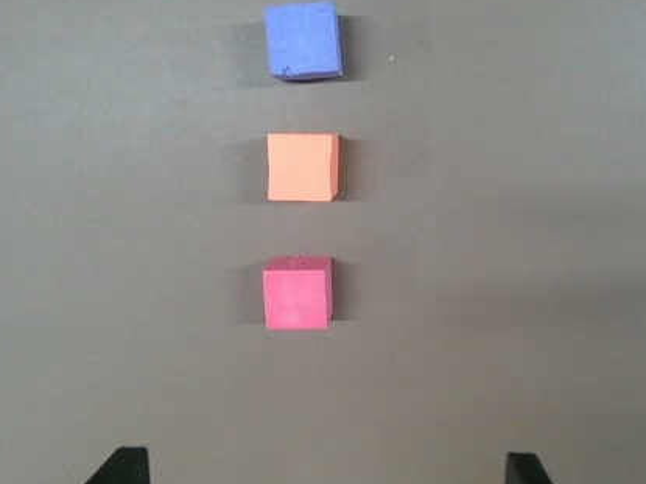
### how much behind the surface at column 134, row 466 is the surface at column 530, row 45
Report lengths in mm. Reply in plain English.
About 429 mm.

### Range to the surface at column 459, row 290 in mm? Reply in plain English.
Its depth is about 622 mm.

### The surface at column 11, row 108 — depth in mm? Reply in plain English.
Its depth is about 632 mm.

